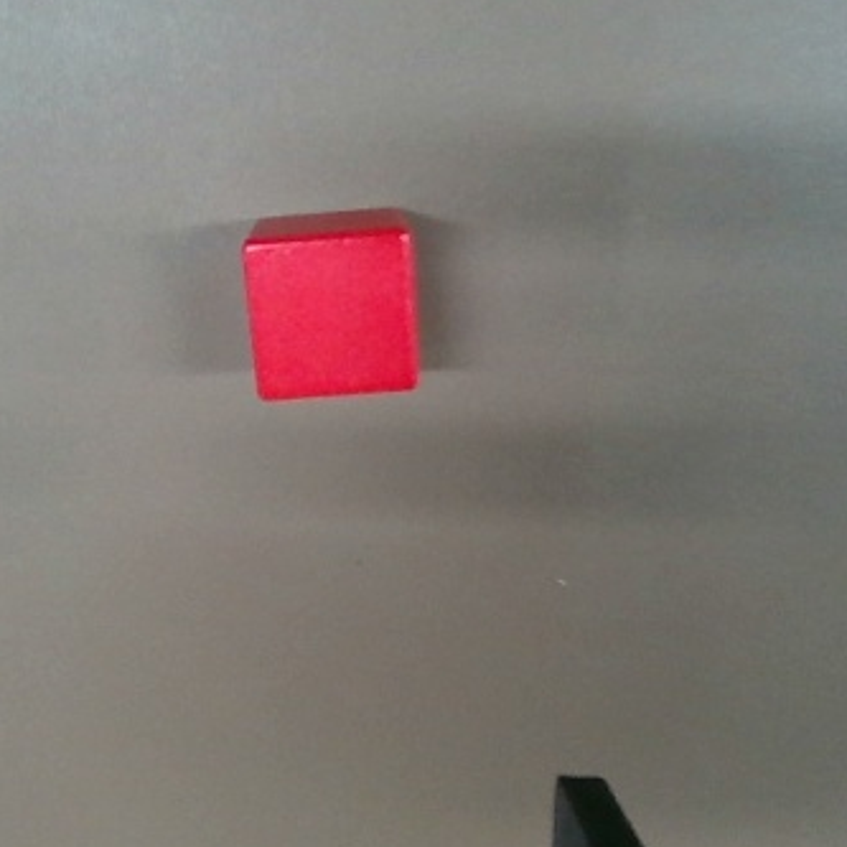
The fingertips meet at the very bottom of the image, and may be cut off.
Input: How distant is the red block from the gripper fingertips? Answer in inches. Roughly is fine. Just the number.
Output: 7
